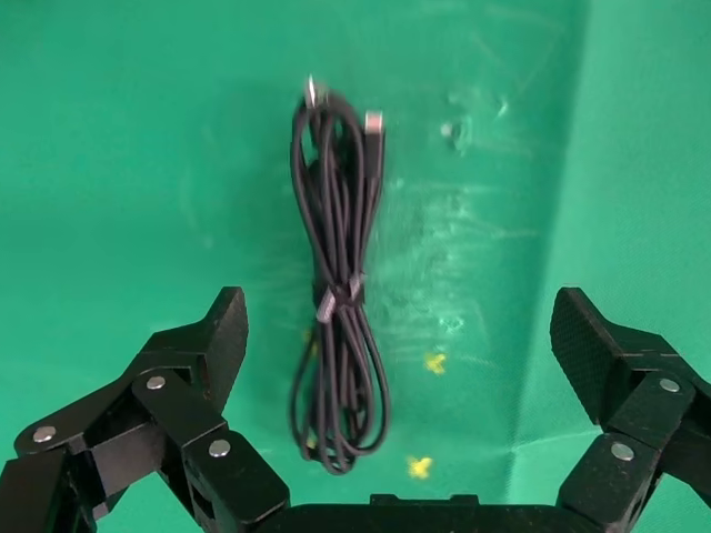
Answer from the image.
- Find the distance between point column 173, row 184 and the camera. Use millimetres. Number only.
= 241
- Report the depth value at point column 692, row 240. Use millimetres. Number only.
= 210
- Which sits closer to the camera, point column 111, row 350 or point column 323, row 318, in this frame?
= point column 323, row 318
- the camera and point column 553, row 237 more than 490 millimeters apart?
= no
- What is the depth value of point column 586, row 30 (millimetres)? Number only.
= 203
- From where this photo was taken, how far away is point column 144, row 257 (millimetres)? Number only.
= 250
